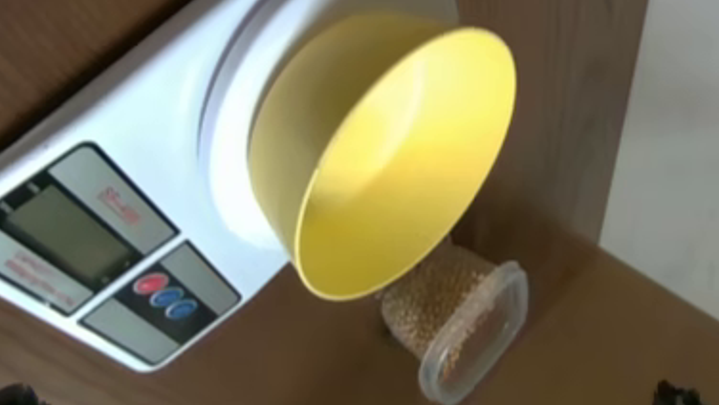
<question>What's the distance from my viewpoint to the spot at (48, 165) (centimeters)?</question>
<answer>Maybe 19.8 centimeters.</answer>
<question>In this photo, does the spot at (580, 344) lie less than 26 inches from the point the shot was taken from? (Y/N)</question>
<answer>N</answer>
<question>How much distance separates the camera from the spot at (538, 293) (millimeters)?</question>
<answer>The depth is 923 millimeters.</answer>
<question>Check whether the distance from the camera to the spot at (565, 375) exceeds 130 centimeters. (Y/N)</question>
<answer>N</answer>
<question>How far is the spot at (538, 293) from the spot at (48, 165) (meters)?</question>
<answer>Estimated: 0.825 meters.</answer>
